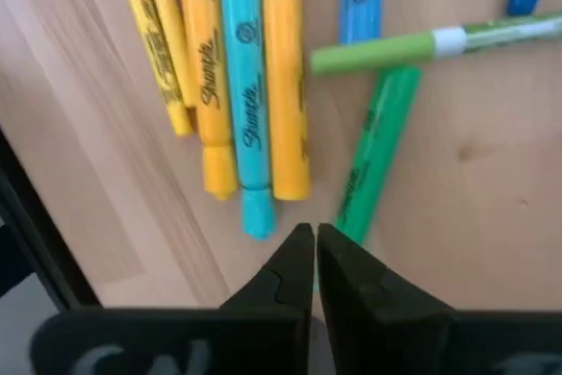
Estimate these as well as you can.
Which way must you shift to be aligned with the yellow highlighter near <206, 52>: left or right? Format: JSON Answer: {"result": "left"}
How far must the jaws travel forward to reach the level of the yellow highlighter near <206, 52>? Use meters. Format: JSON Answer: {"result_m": 0.07}
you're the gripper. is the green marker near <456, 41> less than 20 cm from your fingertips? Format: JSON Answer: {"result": true}
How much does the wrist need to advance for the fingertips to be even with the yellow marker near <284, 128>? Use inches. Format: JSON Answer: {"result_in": 2}
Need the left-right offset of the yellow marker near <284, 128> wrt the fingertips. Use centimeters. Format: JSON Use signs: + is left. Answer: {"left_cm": 1}
